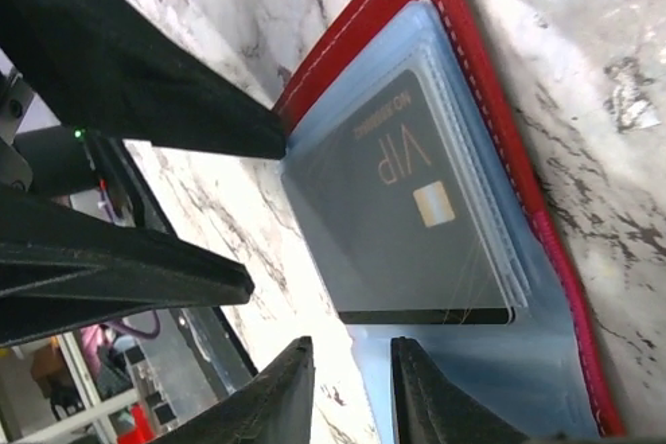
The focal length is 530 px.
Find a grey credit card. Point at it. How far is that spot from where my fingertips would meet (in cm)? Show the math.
Where the fingertips would meet: at (354, 348), depth: about 14.9 cm
Grey credit card: at (385, 218), depth: about 14.1 cm
Ahead = object depth - fingertip depth = 14.1 - 14.9 = -0.8 cm
Right of the fingertips: about 0.8 cm
Down from the fingertips: about -3.6 cm
Total distance = sqrt(ahead^2 + right^2 + down^2) = sqrt((-0.8)^2 + 0.8^2 + (-3.6)^2) = 3.8 cm
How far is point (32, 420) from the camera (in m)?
2.118
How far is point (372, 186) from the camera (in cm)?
14.1
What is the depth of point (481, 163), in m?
0.108
